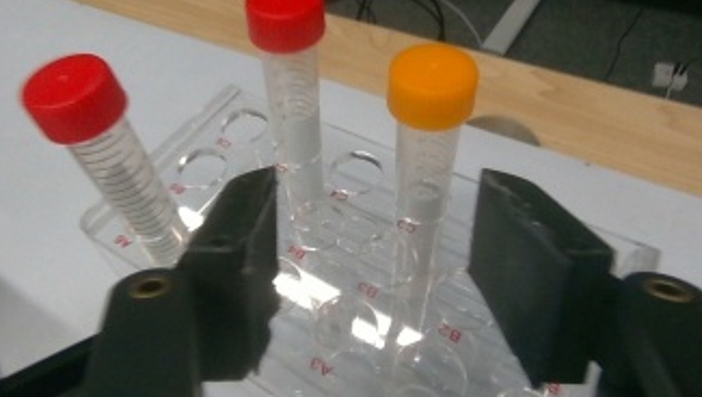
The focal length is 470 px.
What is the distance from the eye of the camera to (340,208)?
0.150 metres

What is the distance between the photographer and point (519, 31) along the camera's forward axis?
135.5 centimetres

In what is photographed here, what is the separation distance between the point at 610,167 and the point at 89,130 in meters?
0.269

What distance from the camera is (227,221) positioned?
7.7cm

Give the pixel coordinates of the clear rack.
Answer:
(454, 333)

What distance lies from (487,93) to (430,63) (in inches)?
8.76

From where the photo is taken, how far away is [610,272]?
71mm

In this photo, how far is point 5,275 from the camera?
0.715 feet

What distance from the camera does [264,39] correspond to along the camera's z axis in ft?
0.397

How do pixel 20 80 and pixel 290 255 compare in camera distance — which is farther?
pixel 20 80

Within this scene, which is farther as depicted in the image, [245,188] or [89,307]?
[89,307]

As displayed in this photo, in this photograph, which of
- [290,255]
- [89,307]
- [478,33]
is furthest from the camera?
[478,33]

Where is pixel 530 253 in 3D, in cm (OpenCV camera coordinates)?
(3.0, 0.9, 7.9)

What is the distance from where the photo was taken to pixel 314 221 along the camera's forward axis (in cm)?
14.6

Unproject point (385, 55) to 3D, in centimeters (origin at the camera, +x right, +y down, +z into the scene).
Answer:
(2.5, -10.7, 34.8)

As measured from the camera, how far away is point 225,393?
0.182 meters

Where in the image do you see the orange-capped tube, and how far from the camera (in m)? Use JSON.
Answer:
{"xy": [428, 154], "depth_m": 0.121}

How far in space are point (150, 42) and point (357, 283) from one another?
289 mm
